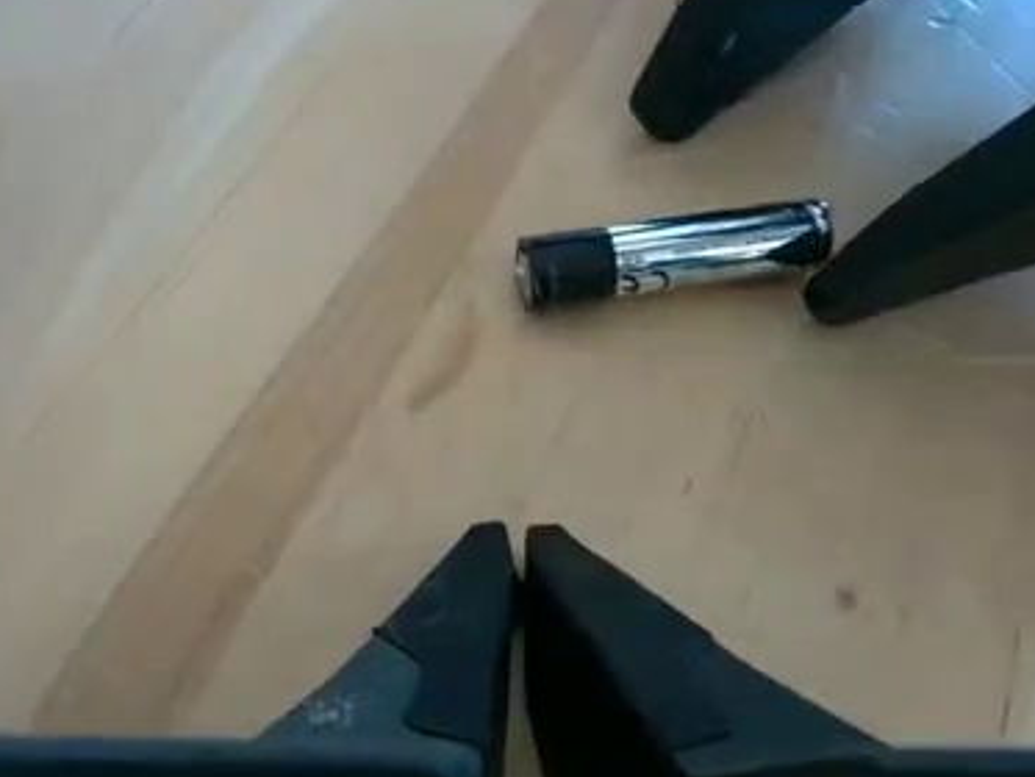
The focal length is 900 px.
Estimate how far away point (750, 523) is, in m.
0.110
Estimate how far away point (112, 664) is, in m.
0.104
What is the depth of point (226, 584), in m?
0.108
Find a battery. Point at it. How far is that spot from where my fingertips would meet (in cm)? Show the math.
Where the fingertips would meet: at (504, 581), depth ~ 11.0 cm
Battery: at (711, 248), depth ~ 12.1 cm
Ahead = object depth - fingertip depth = 12.1 - 11.0 = 1.1 cm
Right of the fingertips ~ 2.9 cm
Down from the fingertips ~ -4.3 cm
Distance = sqrt(ahead**2 + right**2 + down**2) = sqrt(1.1**2 + 2.9**2 + (-4.3)**2) = 5.3 cm
